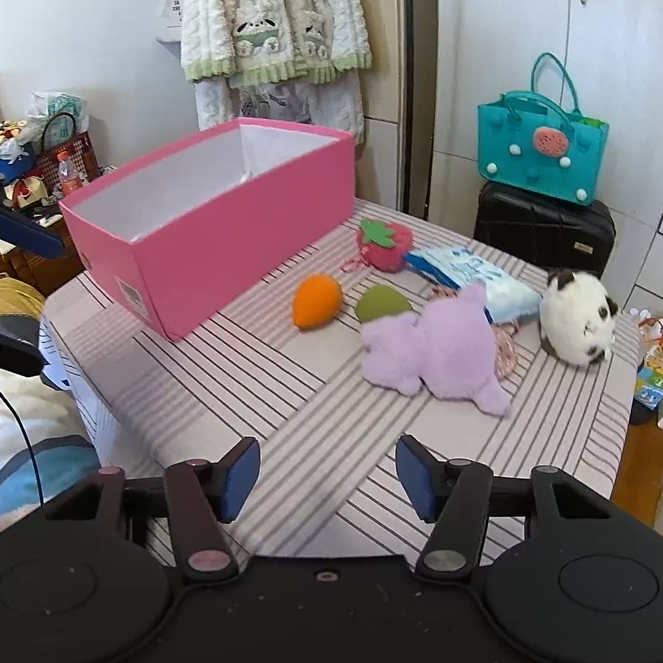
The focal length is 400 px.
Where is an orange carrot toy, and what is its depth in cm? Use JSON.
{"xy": [314, 301], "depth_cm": 31.6}
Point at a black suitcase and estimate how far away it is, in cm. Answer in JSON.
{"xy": [545, 231], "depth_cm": 76.6}
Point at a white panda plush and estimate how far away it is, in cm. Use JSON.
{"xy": [577, 317], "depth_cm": 25.8}
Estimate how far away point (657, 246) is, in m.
0.755
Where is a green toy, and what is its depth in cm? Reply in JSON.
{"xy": [381, 303], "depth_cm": 30.2}
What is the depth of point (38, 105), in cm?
82.7
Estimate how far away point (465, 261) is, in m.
0.355
